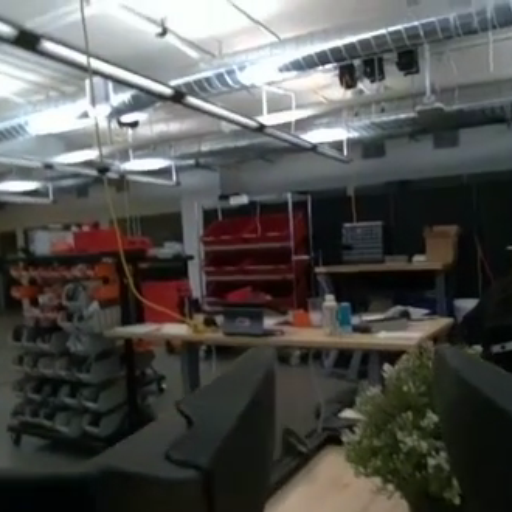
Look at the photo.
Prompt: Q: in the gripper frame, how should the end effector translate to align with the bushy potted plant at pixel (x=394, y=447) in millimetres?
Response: Right by 74 mm / down by 273 mm

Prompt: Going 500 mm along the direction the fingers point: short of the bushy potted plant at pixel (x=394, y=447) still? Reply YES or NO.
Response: NO

